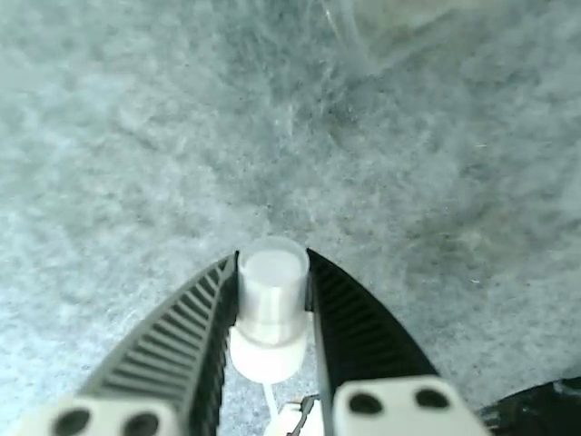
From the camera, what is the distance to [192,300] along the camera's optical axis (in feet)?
0.36

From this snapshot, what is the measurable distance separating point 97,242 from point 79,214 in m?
0.01

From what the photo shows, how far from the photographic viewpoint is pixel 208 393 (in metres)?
0.09

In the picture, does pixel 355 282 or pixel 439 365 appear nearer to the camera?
pixel 355 282

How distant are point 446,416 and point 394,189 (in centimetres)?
11.8

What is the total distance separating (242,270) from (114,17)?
97mm

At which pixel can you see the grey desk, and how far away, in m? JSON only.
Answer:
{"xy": [436, 182], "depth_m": 0.177}

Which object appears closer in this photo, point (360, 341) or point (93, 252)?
point (360, 341)

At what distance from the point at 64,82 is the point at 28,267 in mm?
92

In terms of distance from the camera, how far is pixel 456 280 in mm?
205

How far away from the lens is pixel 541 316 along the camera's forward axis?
220mm

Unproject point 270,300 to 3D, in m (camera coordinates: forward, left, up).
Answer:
(0.119, 0.006, -0.023)

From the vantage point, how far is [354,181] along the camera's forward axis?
17.5 cm

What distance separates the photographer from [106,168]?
168mm

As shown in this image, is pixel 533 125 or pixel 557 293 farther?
pixel 557 293

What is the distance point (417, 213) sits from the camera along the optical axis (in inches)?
7.26

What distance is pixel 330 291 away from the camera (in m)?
0.12

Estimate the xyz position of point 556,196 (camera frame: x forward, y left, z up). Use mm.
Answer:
(183, -118, 10)
